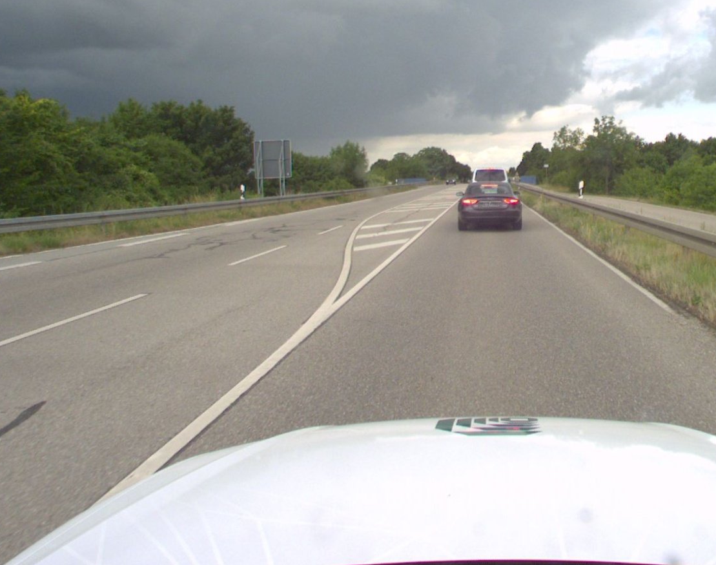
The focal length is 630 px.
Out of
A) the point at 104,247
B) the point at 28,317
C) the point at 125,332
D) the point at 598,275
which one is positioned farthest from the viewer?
the point at 104,247

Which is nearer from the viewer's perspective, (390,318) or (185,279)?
(390,318)

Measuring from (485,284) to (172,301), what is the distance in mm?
4064

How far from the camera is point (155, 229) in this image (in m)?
19.8

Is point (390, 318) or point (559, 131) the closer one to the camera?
point (390, 318)

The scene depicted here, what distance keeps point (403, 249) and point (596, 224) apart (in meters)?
5.13

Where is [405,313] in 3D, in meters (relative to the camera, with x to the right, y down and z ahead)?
(0.59, 0.33, 7.19)

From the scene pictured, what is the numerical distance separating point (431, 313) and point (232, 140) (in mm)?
44687

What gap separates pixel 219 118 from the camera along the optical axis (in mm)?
48997

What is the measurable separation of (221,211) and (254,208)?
2492 mm

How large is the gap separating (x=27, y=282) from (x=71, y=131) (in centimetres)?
2616

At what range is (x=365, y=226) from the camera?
782 inches

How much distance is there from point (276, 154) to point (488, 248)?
23.8m

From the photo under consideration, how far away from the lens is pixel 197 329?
22.8 ft

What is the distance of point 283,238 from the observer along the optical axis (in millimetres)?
16986

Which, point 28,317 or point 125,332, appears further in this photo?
point 28,317

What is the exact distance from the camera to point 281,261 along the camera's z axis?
40.0 ft

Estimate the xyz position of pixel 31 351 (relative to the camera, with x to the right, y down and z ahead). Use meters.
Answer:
(-2.80, 0.54, 6.42)

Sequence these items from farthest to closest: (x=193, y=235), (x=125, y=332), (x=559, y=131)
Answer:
(x=559, y=131) > (x=193, y=235) > (x=125, y=332)

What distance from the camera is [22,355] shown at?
6273 millimetres

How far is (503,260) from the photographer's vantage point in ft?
36.4

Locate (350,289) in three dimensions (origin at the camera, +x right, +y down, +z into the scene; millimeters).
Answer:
(-35, 70, 8822)

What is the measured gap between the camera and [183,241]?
17.0 meters
